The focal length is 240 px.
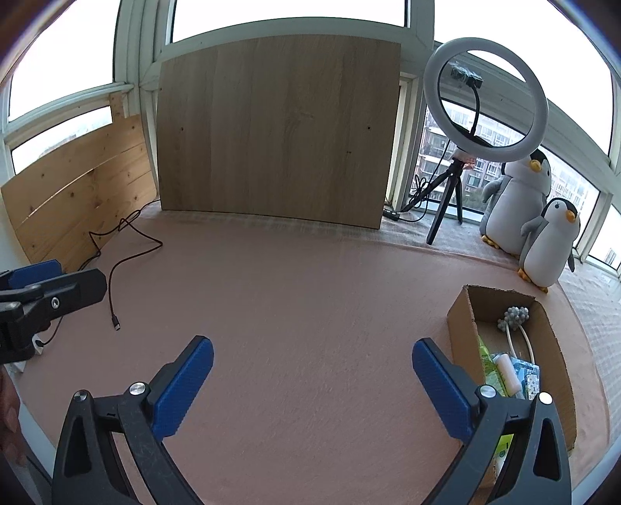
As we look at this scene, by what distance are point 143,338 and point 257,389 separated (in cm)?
18.0

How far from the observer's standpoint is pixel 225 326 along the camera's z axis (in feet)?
0.965

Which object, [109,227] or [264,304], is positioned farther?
[109,227]

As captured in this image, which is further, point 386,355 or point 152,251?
point 152,251

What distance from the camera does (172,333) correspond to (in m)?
0.277

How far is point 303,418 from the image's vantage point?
8.35 inches

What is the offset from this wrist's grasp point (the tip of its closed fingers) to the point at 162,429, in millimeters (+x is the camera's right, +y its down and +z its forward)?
(-50, 16, -75)

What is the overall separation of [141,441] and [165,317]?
30.3 centimetres

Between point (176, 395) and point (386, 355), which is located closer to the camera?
point (176, 395)

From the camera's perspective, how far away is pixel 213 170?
0.472 metres

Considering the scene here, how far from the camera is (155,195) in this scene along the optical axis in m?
0.595

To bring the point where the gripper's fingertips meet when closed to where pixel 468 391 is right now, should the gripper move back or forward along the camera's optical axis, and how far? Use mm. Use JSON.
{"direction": "back", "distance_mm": 67}

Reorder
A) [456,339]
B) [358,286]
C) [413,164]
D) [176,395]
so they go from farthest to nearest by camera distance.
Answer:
[413,164] → [358,286] → [456,339] → [176,395]

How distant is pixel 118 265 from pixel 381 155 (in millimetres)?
570

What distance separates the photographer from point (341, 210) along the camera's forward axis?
482mm

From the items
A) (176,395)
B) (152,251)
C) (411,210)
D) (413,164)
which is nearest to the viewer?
(176,395)

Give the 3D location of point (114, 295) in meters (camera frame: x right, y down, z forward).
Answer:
(-0.344, 0.044, 0.313)

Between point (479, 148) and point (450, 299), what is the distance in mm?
305

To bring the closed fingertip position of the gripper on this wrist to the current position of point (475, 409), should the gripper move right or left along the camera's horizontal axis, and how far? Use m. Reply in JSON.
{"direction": "right", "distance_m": 0.053}

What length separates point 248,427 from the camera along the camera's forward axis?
0.200 meters

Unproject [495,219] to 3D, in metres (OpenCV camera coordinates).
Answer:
(0.456, -0.124, 0.456)

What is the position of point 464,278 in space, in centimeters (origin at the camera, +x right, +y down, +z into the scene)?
(28.8, 1.6, 38.4)

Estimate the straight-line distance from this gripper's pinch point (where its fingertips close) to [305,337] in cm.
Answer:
16.7

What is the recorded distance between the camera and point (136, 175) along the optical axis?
0.497m

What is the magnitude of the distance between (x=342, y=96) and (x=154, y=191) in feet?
1.938

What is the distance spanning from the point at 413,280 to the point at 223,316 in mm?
302

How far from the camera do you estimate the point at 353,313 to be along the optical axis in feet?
1.051
